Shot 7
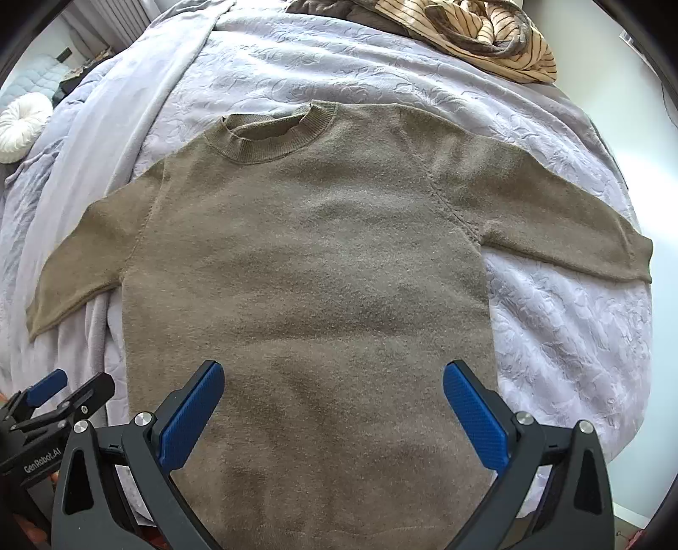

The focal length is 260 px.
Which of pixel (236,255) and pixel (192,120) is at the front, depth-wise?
Pixel (236,255) is closest.

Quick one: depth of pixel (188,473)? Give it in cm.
19.6 centimetres or so.

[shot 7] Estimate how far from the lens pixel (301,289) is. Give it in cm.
It's roughly 24.6 centimetres from the lens.

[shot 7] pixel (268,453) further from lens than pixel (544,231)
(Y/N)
N.

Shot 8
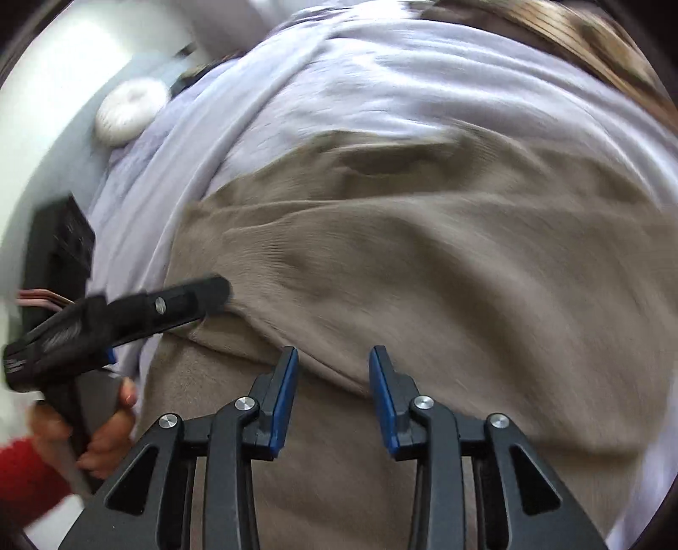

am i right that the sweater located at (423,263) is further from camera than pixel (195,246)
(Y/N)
N.

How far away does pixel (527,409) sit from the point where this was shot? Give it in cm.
Estimated at 9.9 centimetres.

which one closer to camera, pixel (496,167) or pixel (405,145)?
Pixel (496,167) is the nearer one.

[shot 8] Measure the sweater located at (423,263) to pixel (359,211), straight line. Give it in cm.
Looks like 5.7 centimetres.

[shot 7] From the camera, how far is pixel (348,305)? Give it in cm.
That's 23.8 centimetres.

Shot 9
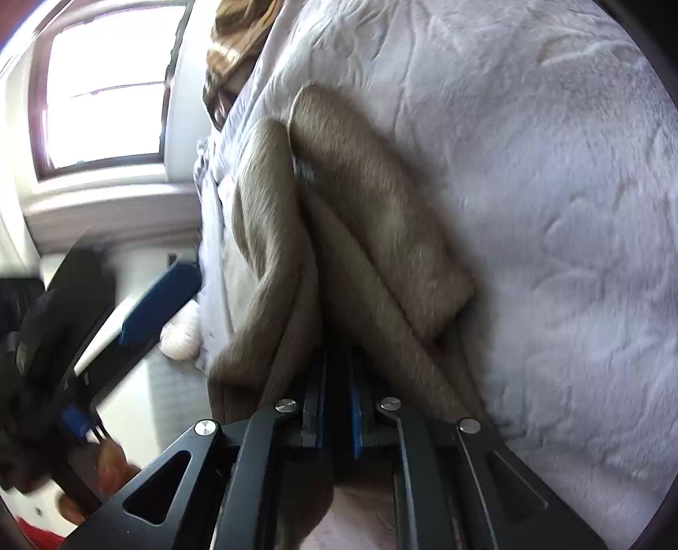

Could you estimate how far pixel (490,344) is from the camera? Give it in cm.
Maybe 7.4 centimetres.

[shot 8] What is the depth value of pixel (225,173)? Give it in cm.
Pixel (225,173) sits about 31.6 centimetres away.

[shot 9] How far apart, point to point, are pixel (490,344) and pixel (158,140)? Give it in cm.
Best guess: 237.8 centimetres.

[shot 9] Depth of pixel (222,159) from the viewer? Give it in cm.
Close to 57.9 centimetres.

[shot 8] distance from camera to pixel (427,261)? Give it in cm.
About 15.0 centimetres.

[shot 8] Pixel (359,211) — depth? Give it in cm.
17.3 centimetres.

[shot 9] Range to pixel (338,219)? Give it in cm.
About 11.1 centimetres.

